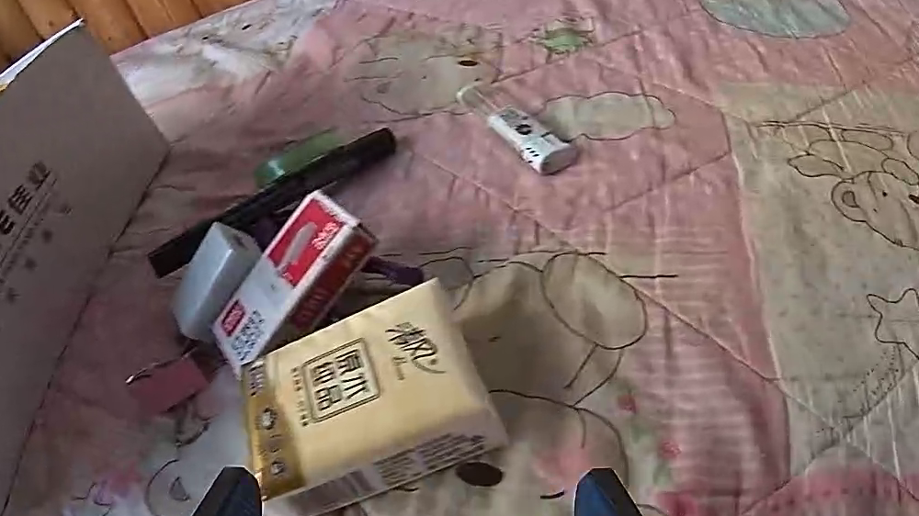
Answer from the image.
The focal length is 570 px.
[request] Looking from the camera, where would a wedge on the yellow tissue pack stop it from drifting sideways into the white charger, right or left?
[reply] left
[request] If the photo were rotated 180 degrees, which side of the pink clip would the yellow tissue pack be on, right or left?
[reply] left
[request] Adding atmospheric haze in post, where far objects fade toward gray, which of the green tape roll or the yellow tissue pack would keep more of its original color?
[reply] the yellow tissue pack
